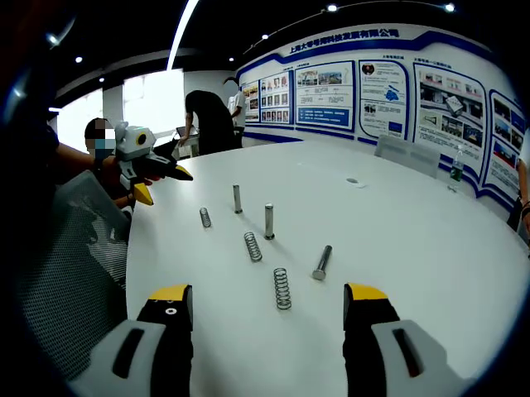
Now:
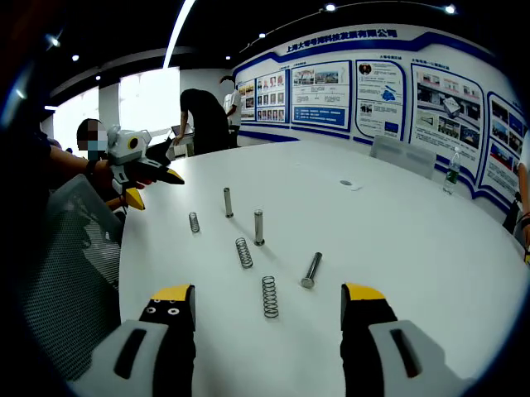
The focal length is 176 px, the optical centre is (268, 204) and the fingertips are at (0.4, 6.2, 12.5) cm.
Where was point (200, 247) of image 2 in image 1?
[210, 242]
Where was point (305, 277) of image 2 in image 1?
[317, 269]
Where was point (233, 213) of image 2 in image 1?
[242, 209]
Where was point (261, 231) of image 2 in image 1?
[271, 226]
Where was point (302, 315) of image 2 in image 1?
[314, 307]
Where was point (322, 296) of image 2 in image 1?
[333, 288]
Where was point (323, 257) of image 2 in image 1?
[333, 251]
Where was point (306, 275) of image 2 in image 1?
[317, 267]
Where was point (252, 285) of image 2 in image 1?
[263, 278]
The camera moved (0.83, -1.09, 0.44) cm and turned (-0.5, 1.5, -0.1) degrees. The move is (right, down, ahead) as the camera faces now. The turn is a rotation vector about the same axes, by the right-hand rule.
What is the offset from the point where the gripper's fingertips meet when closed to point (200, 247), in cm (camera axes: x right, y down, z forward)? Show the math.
Match in image 1: (210, 242)
Lens distortion: small
With the camera's turn undone = (210, 242) rotated by (0.5, -1.5, 0.1) degrees = (205, 241)
Shift in y = 241 − 247 = -6 px, too small to triangulate
Depth ≈ 25.9 cm
Right of the camera ≈ -10.7 cm
Down from the camera ≈ 6.8 cm
Offset = (right, down, depth) − fingertips = (-10.7, 6.8, 25.9) − (0.4, 6.2, 12.5) = (-11.1, 0.6, 13.4) cm
Between the fingers? no
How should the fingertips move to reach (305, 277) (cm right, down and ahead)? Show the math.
Match in image 1: (317, 269)
Lens distortion: too large to triangulate
Depth ≈ 20.0 cm
Right of the camera ≈ 4.6 cm
Down from the camera ≈ 9.0 cm
Offset = (right, down, depth) − fingertips = (4.6, 9.0, 20.0) − (0.4, 6.2, 12.5) = (4.2, 2.8, 7.5) cm
Between the fingers? no
